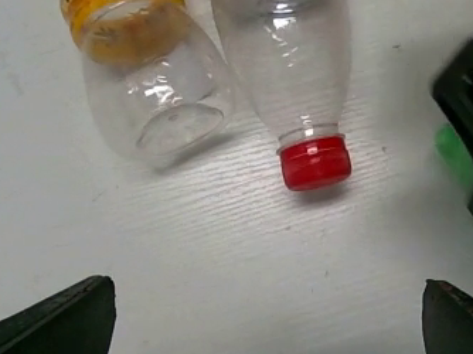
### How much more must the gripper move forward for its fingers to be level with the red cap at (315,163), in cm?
around 10.1 centimeters

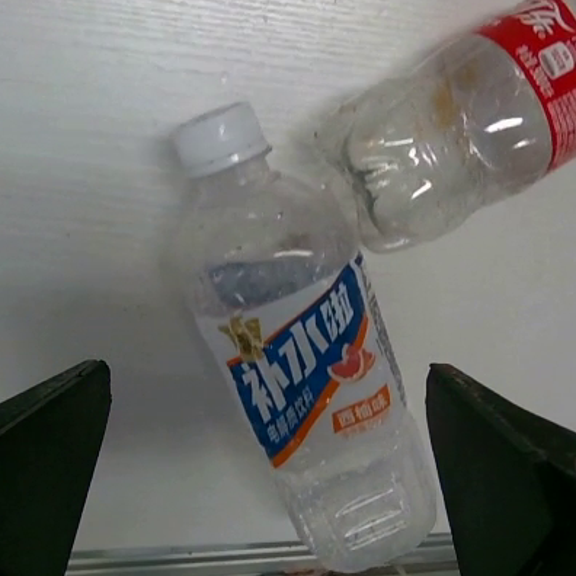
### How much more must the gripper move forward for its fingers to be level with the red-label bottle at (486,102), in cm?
around 10.1 centimeters

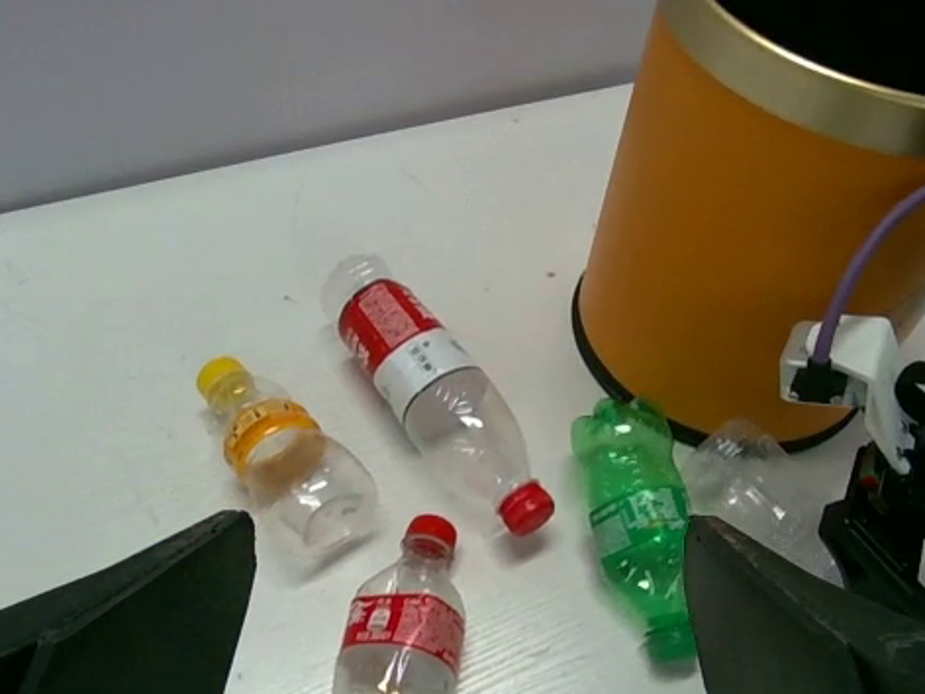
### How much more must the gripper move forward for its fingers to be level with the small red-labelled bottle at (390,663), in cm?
around 7.6 centimeters

